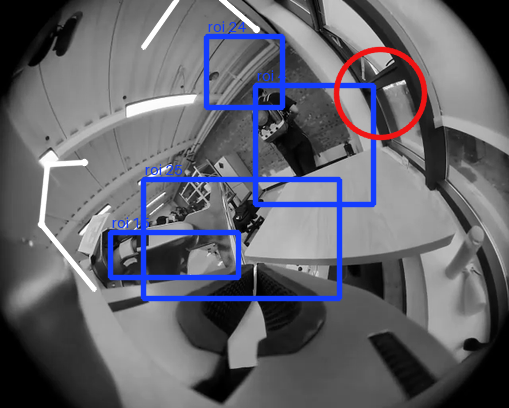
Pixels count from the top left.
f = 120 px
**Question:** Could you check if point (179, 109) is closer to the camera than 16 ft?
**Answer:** yes

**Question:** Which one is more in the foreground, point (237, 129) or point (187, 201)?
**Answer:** point (237, 129)

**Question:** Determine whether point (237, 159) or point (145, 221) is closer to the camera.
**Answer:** point (237, 159)

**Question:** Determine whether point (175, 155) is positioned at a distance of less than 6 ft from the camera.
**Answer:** no

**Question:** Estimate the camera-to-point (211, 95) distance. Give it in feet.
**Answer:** roughly 7.2 ft

